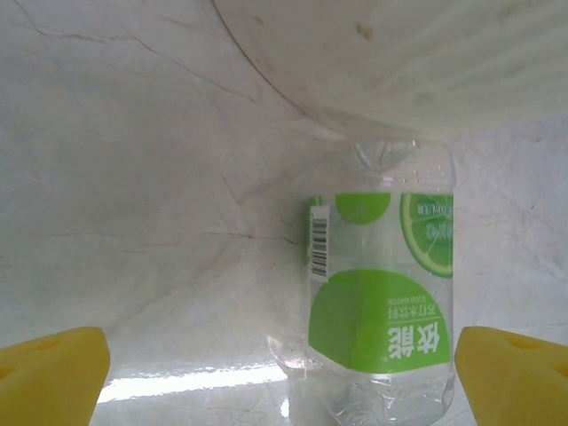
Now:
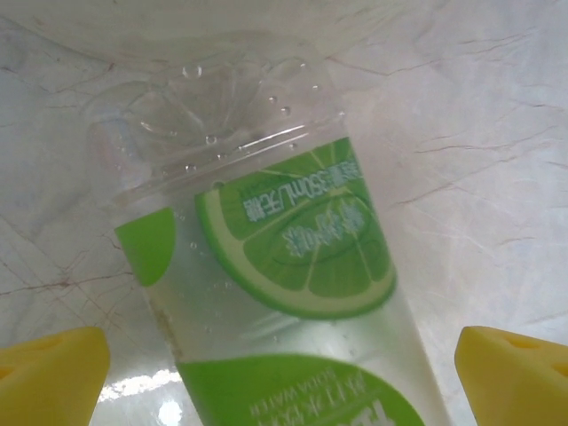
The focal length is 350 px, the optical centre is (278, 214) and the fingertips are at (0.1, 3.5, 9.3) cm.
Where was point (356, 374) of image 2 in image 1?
[433, 305]
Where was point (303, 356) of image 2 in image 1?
[417, 284]
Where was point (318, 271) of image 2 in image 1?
[433, 248]
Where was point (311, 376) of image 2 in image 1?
[417, 296]
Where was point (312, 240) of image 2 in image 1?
[436, 233]
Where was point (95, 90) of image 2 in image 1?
[292, 124]
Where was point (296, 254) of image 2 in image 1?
[428, 236]
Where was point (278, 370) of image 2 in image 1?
[405, 286]
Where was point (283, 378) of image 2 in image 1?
[406, 291]
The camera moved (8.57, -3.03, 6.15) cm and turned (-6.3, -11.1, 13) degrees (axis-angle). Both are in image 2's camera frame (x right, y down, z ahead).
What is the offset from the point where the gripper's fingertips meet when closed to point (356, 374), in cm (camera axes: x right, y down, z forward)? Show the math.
Same point in image 1: (433, 305)
Lens distortion: small
Without the rotation = (433, 305) rotated by (6.3, 11.1, -13) degrees = (533, 225)
Shift in x = 533 - 356 = 177 px
Pixels from centre = 533 - 278 = 255 px
Depth = (focal length · move right - pixels from centre · move ahead) / shift = (350 · 8.57 - 255 · 6.15) / 177 = (2999.5 - 1568.25) / 177 = 1431.25 / 177 = 8.1 cm
Right of the camera = (x - centre x) · depth / focal length = (356 - 278) · 8.1 / 350 = 1.8 cm
Down from the camera = (y - centre y) · depth / focal length = (374 - 214) · 8.1 / 350 = 3.7 cm
From the fingertips = (right, down, depth) - fingertips = (1.8, 3.7, 8.1) - (0.1, 3.5, 9.3) = (1.7, 0.2, -1.2) cm
Would the fingertips close on that exact spot? yes
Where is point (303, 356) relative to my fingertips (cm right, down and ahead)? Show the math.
Same point in image 1: (417, 284)
Lens distortion: small
Without the rotation = (417, 284) rotated by (6.3, 11.1, -13) degrees = (510, 206)
Shift in x = 510 - 303 = 207 px
Pixels from centre = 510 - 278 = 232 px
Depth = (focal length · move right - pixels from centre · move ahead) / shift = (350 · 8.57 - 232 · 6.15) / 207 = (2999.5 - 1426.8) / 207 = 1572.7 / 207 = 7.6 cm
Right of the camera = (x - centre x) · depth / focal length = (303 - 278) · 7.6 / 350 = 0.5 cm
Down from the camera = (y - centre y) · depth / focal length = (356 - 214) · 7.6 / 350 = 3.1 cm
From the fingertips = (right, down, depth) - fingertips = (0.5, 3.1, 7.6) - (0.1, 3.5, 9.3) = (0.4, -0.4, -1.7) cm
Would the fingertips close on that exact spot? maybe
